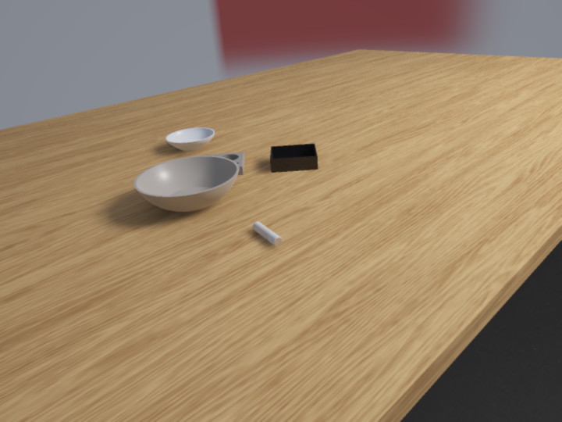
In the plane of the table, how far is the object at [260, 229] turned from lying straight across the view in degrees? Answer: 56°
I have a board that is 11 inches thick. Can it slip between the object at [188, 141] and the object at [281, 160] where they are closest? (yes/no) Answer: No
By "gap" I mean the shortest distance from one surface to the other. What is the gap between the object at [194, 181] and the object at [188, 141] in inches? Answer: 5 inches
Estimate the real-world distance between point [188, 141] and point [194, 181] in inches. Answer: 8 inches
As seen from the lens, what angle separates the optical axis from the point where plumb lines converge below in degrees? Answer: 63°
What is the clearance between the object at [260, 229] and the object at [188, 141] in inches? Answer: 12 inches
